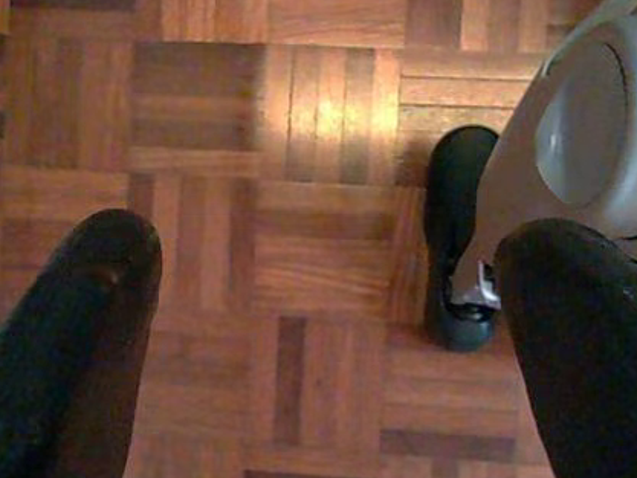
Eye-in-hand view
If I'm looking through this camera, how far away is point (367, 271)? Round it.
That's 24 in.
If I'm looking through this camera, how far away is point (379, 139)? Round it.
That's 23 in.
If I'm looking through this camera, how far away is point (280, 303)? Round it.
That's 24 in.
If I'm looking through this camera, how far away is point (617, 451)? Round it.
That's 3 in.
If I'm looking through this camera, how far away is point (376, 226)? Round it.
That's 24 in.
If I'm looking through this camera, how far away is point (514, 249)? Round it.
That's 4 in.
